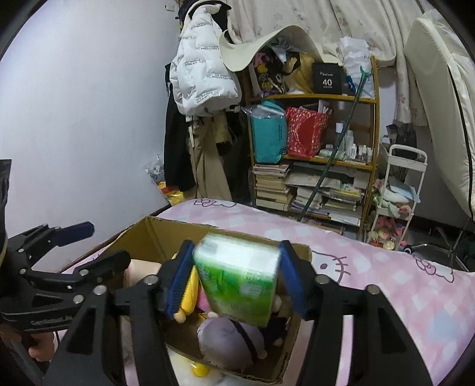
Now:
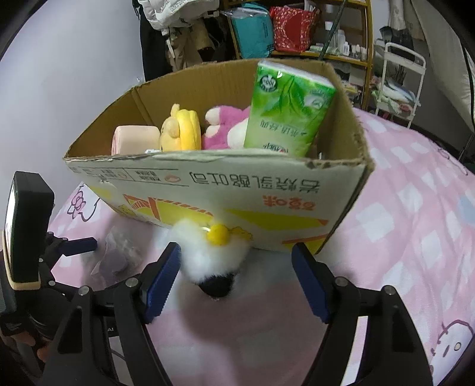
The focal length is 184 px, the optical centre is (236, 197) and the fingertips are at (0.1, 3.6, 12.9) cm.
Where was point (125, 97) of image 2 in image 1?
[140, 224]
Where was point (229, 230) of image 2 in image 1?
[210, 370]
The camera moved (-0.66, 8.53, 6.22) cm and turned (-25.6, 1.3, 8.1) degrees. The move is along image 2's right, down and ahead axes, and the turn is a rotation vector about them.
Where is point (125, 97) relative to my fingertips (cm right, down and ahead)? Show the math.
Match in image 1: (140, 224)
Lens distortion: too large to triangulate
Depth ≈ 18.5 cm
Right of the camera ≈ -14.8 cm
Down from the camera ≈ -13.3 cm
Offset = (right, down, depth) - fingertips = (-14.8, -13.3, 18.5) - (0.1, 3.6, 12.9) = (-14.9, -16.9, 5.6) cm
Would the fingertips close on that exact spot? no
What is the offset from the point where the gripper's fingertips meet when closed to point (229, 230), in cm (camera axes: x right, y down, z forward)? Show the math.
Match in image 1: (210, 370)
Lens distortion: too large to triangulate
Depth ≈ 12.3 cm
Right of the camera = (x - centre x) * depth / focal length = (229 - 236) * 12.3 / 184 = -0.5 cm
Down from the camera = (y - centre y) * depth / focal length = (230 - 197) * 12.3 / 184 = 2.2 cm
Offset = (right, down, depth) - fingertips = (-0.5, 2.2, 12.3) - (0.1, 3.6, 12.9) = (-0.6, -1.4, -0.6) cm
Would the fingertips close on that exact spot? maybe
